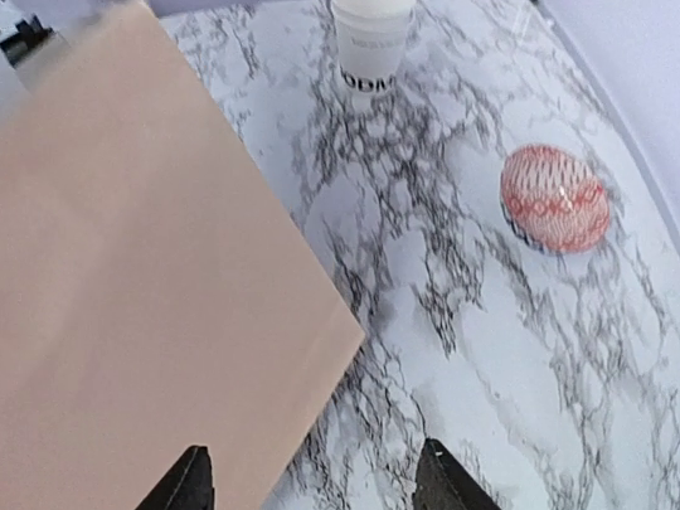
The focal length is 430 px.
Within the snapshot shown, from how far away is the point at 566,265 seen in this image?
1.319 feet

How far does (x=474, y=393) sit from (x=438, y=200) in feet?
0.626

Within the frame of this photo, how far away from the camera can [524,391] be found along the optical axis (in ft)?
1.145

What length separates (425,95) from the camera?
1.622ft

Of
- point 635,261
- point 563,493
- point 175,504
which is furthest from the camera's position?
point 635,261

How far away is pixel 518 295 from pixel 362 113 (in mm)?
260

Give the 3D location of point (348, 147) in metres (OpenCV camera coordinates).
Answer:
(0.009, -0.114, 0.455)

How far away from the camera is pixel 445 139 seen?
0.465 metres

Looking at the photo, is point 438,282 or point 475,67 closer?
point 438,282

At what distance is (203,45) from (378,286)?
1.357 ft

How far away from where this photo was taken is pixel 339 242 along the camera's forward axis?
406 millimetres

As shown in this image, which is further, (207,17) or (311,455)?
(207,17)

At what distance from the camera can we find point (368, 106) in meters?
0.482

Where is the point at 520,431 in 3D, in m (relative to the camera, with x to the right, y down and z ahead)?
(0.158, 0.151, 0.334)

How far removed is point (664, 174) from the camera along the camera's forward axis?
45.2 centimetres

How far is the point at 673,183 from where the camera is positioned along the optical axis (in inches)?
17.23

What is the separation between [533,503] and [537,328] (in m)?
0.159

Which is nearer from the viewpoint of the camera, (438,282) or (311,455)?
(311,455)

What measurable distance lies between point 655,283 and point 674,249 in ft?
0.212

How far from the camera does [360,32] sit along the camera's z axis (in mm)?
392

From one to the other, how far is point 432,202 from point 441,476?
37.1 centimetres

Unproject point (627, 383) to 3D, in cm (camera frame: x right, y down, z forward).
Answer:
(28.3, 12.5, 35.0)

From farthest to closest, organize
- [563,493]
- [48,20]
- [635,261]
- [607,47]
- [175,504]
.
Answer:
1. [48,20]
2. [607,47]
3. [635,261]
4. [563,493]
5. [175,504]
